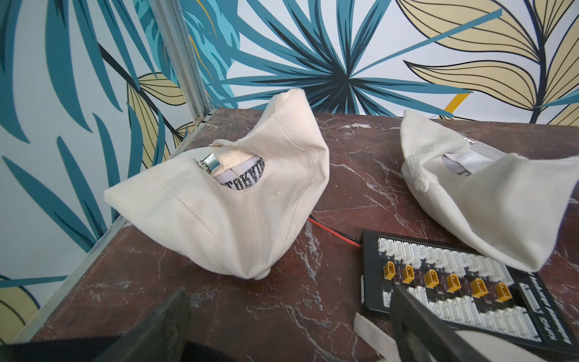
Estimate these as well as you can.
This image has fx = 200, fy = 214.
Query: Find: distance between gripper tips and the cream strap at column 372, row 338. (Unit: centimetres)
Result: 11.1 centimetres
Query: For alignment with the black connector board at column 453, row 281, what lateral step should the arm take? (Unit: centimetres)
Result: 13.4 centimetres right
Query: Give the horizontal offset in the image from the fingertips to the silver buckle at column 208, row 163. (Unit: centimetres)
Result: 9.5 centimetres left
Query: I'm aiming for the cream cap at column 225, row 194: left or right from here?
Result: Left
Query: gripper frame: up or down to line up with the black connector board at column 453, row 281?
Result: Down
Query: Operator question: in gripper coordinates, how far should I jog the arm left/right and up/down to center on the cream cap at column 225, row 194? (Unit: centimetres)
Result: 6.7 centimetres left, 2.0 centimetres down
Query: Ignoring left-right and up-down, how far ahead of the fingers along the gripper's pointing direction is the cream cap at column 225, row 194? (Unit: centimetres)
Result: 12.1 centimetres
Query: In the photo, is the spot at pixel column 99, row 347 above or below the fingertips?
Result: Below
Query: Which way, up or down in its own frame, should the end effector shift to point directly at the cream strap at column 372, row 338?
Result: Down
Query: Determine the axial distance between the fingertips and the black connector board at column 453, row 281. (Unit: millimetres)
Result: 50 millimetres
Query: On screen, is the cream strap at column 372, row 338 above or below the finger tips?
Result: Below
